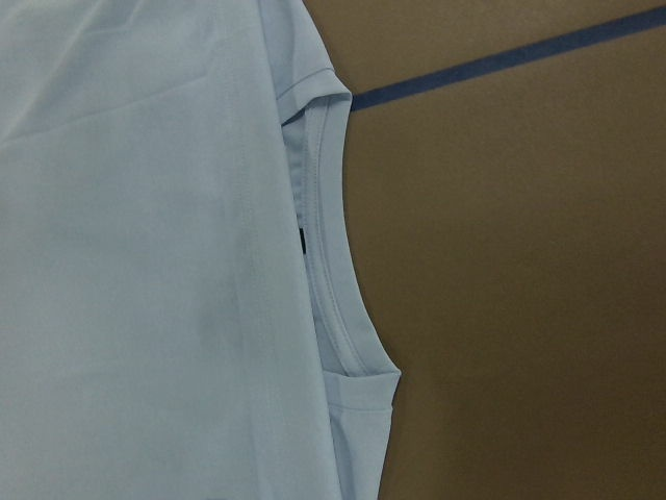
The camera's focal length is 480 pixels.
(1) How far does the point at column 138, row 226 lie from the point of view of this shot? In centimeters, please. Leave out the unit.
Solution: 31.2
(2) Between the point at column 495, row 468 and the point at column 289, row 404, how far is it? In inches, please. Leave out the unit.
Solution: 4.3
